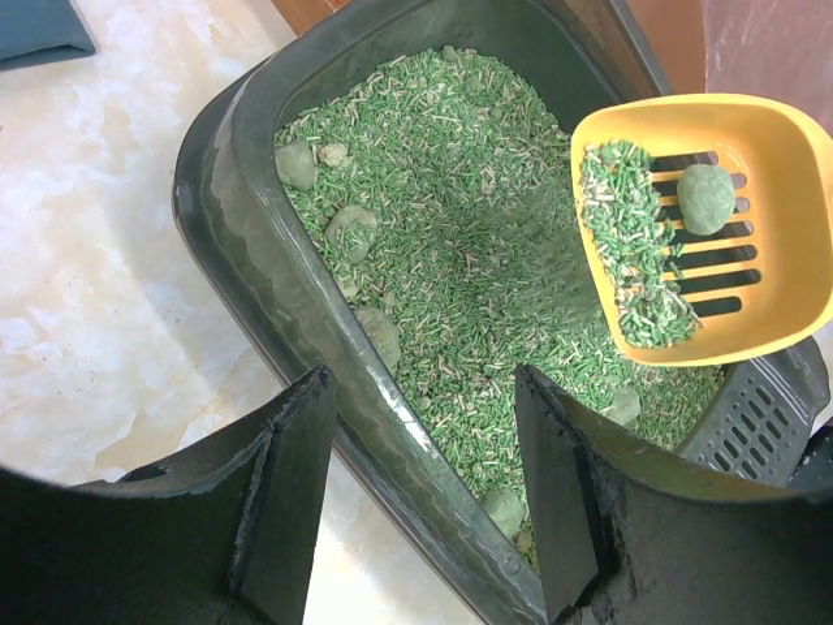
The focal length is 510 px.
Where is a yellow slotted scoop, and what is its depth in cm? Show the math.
Pixel: (756, 283)
Endpoints: (702, 94), (702, 365)
Span in pixels = 365 - 94 = 271 px
Physical span ≈ 10.5 cm
Distance = focal length * physical span / span in pixels = 510 * 10.5 / 271 = 19.8 cm
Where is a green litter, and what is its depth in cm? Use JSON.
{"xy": [475, 266], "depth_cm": 29.8}
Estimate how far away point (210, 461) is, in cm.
8.1
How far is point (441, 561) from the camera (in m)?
0.22
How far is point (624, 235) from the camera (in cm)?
19.8
